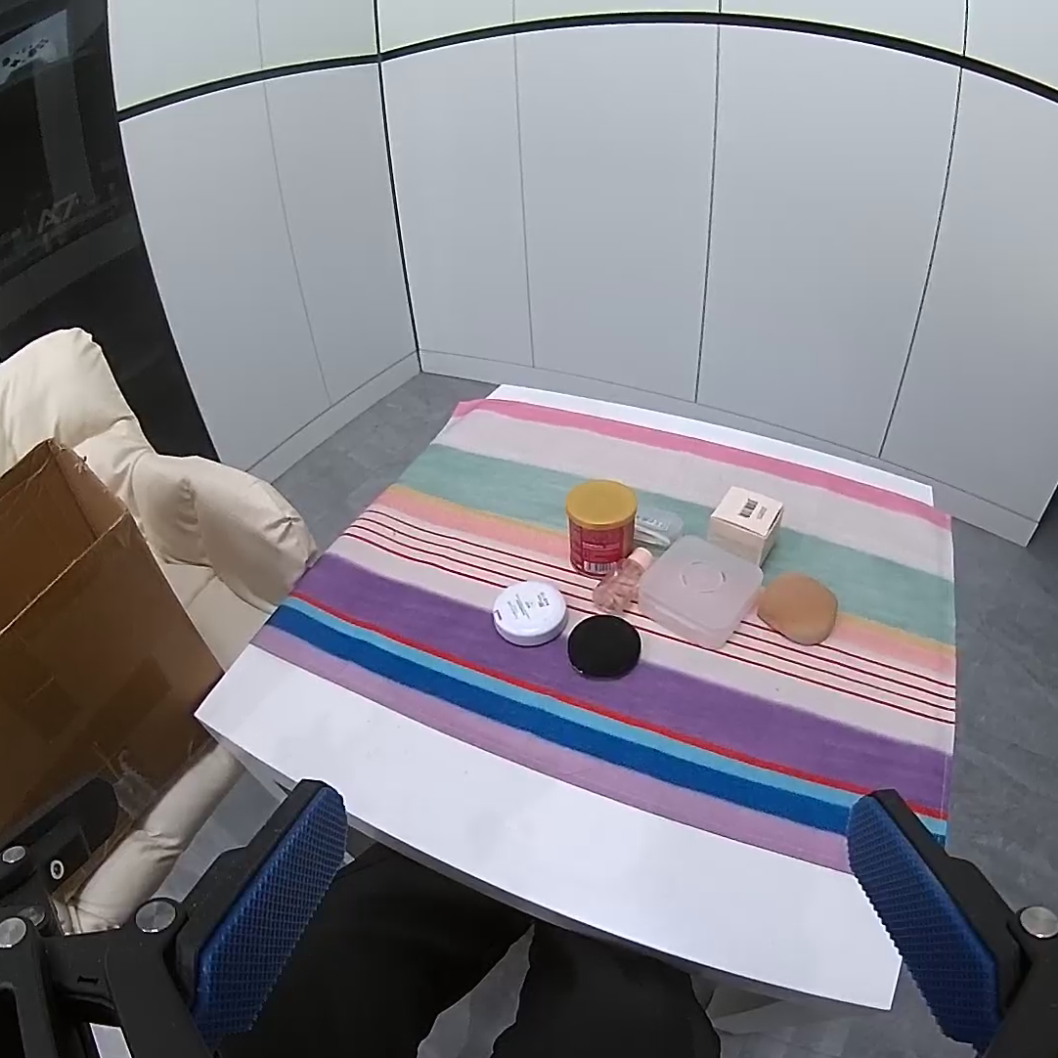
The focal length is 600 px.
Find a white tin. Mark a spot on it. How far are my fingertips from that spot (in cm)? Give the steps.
Where the fingertips would meet: at (596, 782), depth ≈ 12.9 cm
White tin: at (528, 612), depth ≈ 45.3 cm
Ahead = object depth − fingertip depth = 45.3 − 12.9 = 32.4 cm
Right of the fingertips ≈ -4.8 cm
Down from the fingertips ≈ -3.9 cm
Distance = √(ahead² + right² + down²) = √(32.4² + (-4.8)² + (-3.9)²) = 33.0 cm
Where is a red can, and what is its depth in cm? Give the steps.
Location: (599, 525)
Opposite edges: (601, 480), (601, 576)
Span in the image = 576 − 480 = 96 px
Actual span ≈ 7.7 cm
Distance from the camera = focal length × actual span ÷ span in the image = 600 × 7.7 ÷ 96 = 48.1 cm
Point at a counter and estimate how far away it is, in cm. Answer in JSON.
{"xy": [491, 840], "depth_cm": 35.4}
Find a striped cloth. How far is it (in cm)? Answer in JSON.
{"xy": [687, 724], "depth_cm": 40.6}
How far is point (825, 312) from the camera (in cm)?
108.6
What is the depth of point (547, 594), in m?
0.46
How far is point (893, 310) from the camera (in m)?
1.00
